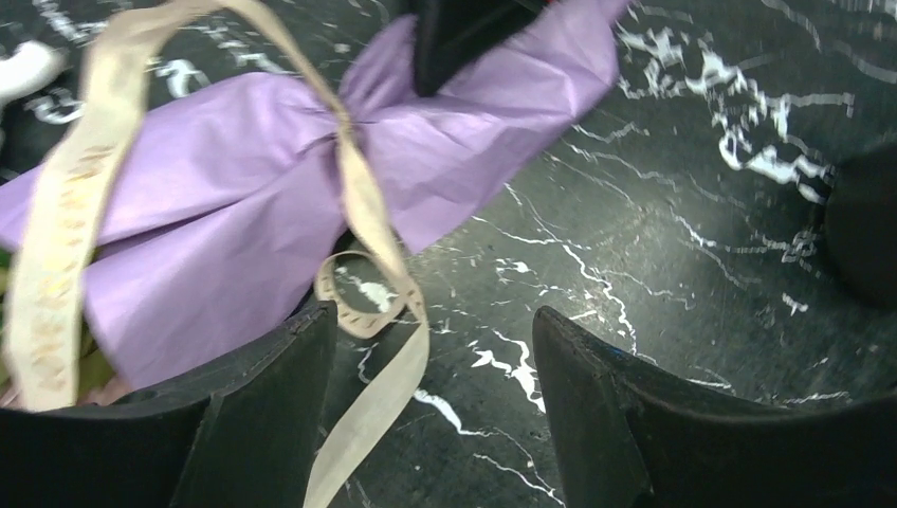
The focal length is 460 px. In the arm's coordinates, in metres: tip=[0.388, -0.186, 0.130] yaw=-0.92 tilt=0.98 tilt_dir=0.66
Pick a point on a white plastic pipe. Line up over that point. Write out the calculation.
White plastic pipe: at (32, 68)
Where the gripper would land: (436, 309)
Error right in the picture ≈ -0.235 m
Error up in the picture ≈ 0.137 m
Picture right, in the arm's axes = (cos(yaw), sin(yaw)) = (cos(-0.92), sin(-0.92)) = (0.606, -0.796)
Picture up, in the arm's axes = (-sin(yaw), cos(yaw)) = (0.796, 0.606)
Move = error right * picture right + error up * picture up = -0.235 * (0.606, -0.796) + 0.137 * (0.796, 0.606) = (-0.033, 0.270) m
Target = tip + move = (0.388, -0.186) + (-0.033, 0.270) = (0.355, 0.084) m
Distance to move = sqrt((-0.033)^2 + 0.270^2) = 0.272 m
Already lined up (within 0.02 m)? 0.272 >= 0.02, so no
